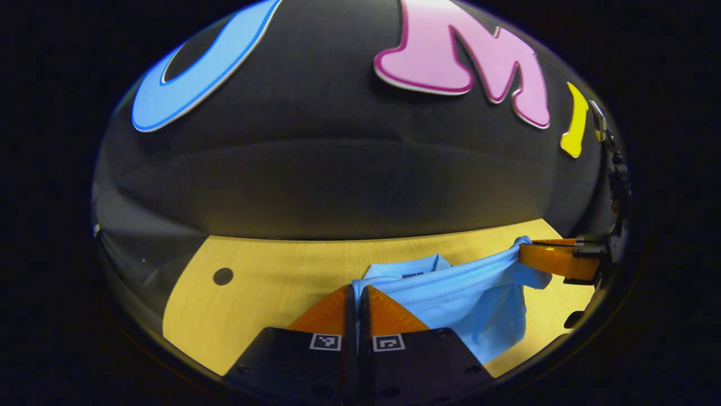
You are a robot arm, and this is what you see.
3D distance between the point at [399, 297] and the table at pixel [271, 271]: 9.6 in
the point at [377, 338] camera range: 2.4 in
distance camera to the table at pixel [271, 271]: 11.1 in
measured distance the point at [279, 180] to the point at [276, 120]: 3.4 in
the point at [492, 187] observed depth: 10.0 in
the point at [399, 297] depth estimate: 5.8 in
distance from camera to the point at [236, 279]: 9.8 in
